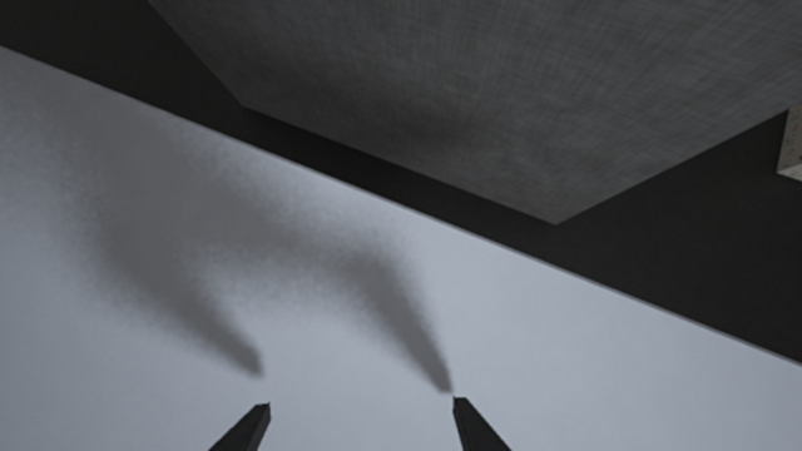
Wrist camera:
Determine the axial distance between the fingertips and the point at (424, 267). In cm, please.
3.0 centimeters.
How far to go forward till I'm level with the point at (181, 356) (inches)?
1.0 inches.
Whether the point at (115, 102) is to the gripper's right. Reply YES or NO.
NO.
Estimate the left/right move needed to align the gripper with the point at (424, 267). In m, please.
0.029 meters right.
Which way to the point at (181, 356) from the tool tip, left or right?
Left.
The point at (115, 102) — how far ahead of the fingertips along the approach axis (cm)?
8.3 centimeters.
